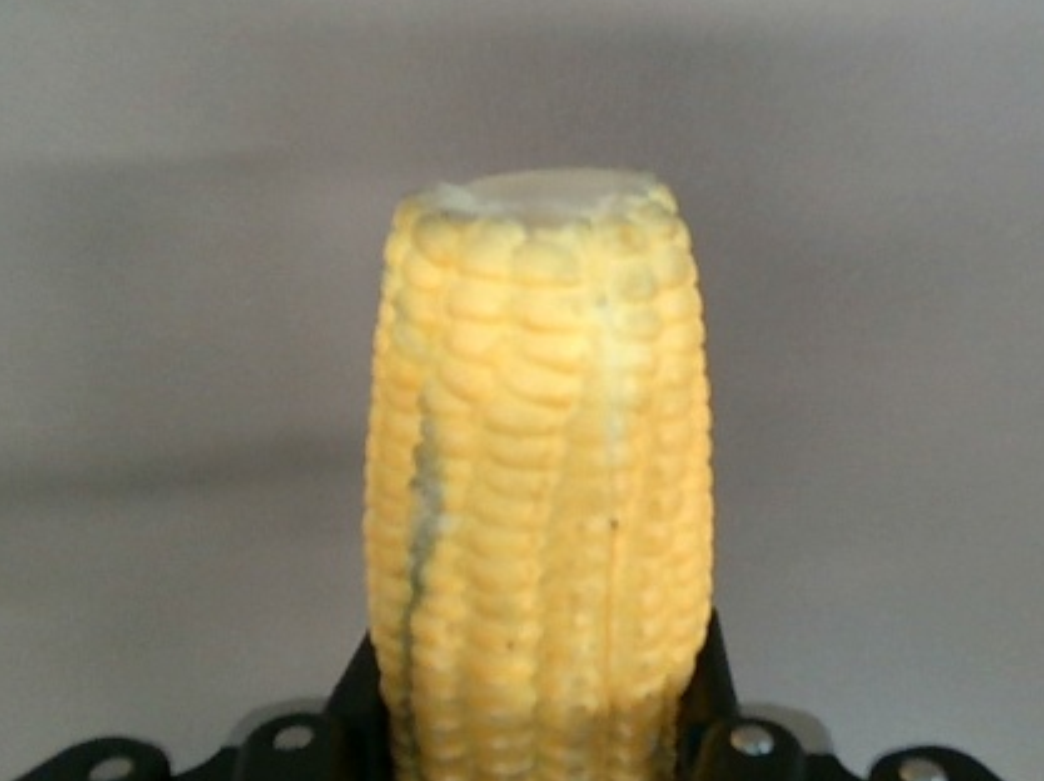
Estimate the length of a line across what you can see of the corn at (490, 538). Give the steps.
True size ≈ 4.9 cm
Opposite edges: (366, 538), (709, 538)
Size in the image = 709 − 366 = 343 px
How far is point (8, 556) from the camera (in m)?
0.21
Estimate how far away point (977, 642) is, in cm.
32.2
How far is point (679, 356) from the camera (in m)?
0.13
